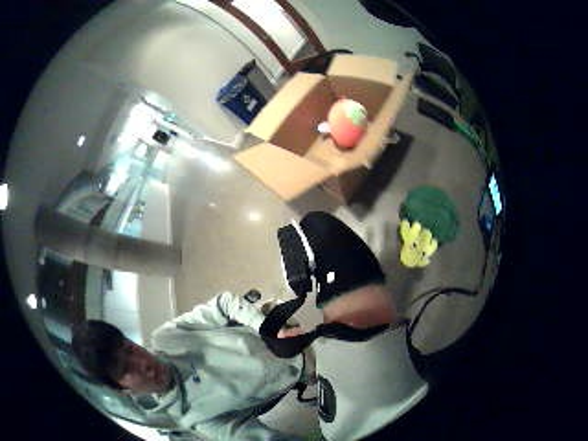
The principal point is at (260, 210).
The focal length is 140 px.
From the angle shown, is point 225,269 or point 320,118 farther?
point 225,269

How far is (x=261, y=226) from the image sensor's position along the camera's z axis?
1.39 meters

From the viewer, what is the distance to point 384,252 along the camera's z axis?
0.24 metres

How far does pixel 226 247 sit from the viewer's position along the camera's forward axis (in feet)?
5.25

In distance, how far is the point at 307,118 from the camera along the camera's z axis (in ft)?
1.14

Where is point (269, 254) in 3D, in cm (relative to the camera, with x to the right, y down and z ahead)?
(7.5, 39.3, 125.2)

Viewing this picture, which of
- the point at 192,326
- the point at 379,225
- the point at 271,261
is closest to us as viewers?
the point at 379,225

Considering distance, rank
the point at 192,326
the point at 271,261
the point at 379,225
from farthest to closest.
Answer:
1. the point at 271,261
2. the point at 192,326
3. the point at 379,225

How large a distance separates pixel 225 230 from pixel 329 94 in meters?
1.62

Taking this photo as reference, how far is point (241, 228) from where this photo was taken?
153.9cm

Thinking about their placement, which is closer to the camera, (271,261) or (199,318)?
(199,318)

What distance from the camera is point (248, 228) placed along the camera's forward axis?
1.48m

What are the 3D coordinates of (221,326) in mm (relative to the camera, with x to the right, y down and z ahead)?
(-157, 461, 456)

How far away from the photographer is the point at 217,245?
1707mm

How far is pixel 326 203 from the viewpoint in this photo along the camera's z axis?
36.0cm

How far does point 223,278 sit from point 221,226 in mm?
628

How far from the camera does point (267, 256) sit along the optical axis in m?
1.26

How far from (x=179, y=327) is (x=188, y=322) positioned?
4.6 centimetres

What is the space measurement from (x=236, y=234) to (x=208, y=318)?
1136mm

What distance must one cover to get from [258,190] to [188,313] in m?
1.30

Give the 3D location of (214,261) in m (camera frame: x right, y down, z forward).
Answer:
(-0.585, 0.638, 1.673)

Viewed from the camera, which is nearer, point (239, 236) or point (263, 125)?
point (263, 125)

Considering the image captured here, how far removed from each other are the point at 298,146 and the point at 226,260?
1467mm
